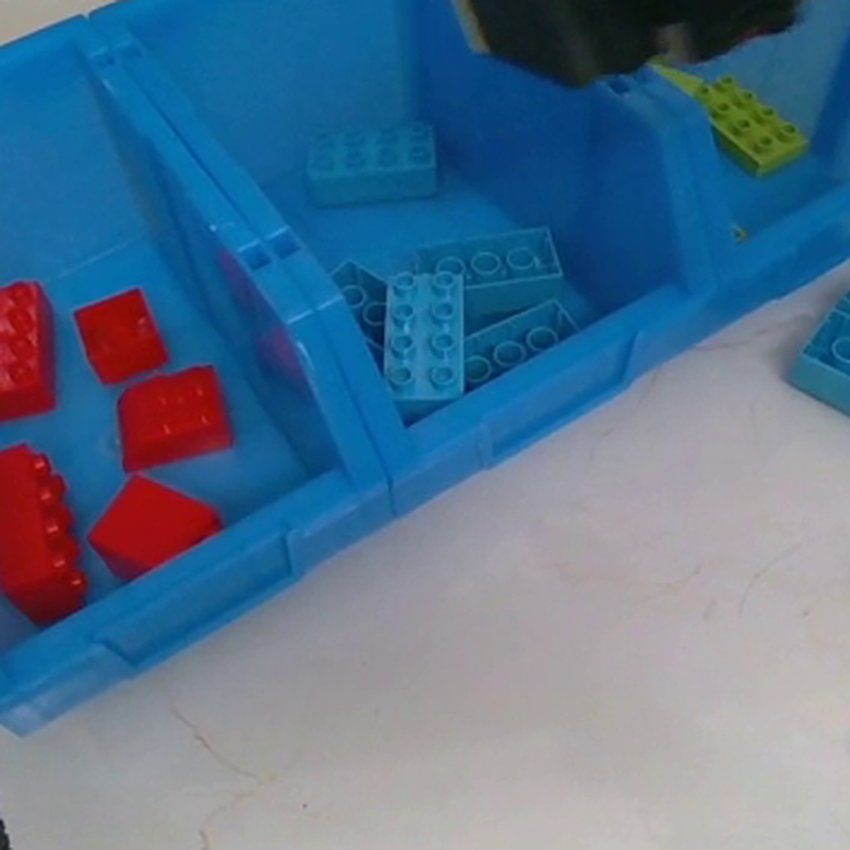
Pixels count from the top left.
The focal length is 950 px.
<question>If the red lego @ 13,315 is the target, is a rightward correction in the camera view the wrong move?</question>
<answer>Yes</answer>
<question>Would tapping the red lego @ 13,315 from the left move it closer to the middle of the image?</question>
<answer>Yes</answer>
